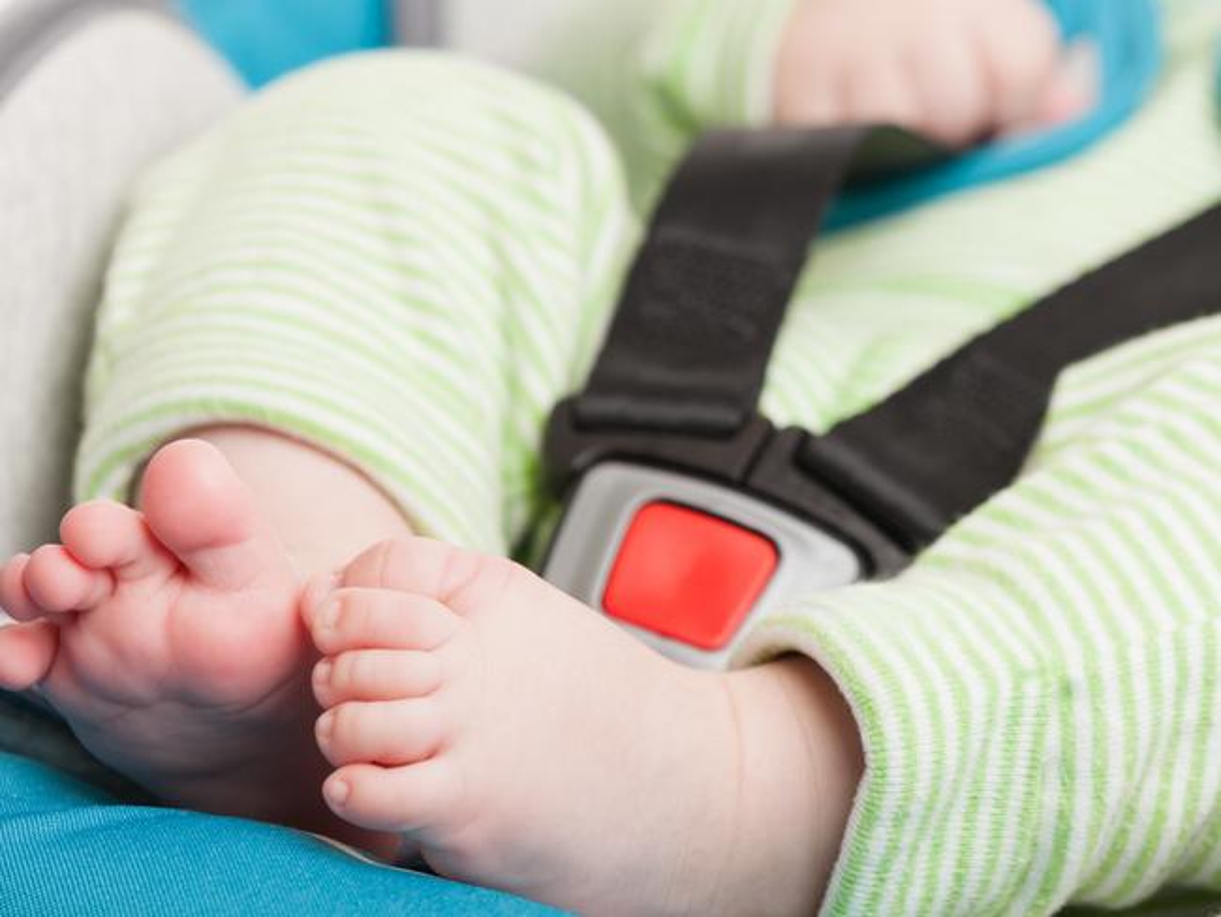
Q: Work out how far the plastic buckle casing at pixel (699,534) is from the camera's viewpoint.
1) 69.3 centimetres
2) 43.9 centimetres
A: 2)
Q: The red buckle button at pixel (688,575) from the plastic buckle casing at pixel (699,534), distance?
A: 0.9 centimetres
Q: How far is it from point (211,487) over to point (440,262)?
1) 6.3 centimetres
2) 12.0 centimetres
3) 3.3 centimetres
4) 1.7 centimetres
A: 2)
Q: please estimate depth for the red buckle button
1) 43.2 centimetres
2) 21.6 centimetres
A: 1)
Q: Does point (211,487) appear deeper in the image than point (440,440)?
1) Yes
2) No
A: 2)
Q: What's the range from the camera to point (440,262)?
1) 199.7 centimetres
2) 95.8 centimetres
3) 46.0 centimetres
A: 3)
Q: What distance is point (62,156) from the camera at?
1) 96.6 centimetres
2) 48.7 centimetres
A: 2)
